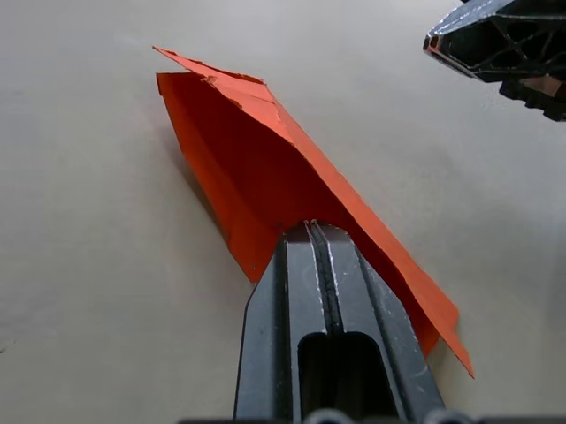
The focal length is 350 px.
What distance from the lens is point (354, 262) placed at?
71 mm

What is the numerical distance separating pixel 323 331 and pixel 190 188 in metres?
0.084

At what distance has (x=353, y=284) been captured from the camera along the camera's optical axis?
0.067 m

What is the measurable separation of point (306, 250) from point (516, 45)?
0.114 meters

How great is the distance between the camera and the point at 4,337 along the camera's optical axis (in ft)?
0.287

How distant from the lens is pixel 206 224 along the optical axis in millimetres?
121

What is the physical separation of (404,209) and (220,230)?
0.294 ft

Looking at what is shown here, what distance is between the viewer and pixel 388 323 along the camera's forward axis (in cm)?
6.2

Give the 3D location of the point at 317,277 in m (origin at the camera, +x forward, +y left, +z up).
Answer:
(0.067, -0.007, -0.013)

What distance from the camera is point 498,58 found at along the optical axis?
12.5cm

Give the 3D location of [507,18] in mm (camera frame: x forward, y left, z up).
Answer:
(114, -74, 64)

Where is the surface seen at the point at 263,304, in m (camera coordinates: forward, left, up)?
(0.065, 0.004, -0.018)

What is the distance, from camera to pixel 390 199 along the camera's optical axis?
16.4cm

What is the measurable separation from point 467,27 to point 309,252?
0.101 metres

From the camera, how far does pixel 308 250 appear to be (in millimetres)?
73

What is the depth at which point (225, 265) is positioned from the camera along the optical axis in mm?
115
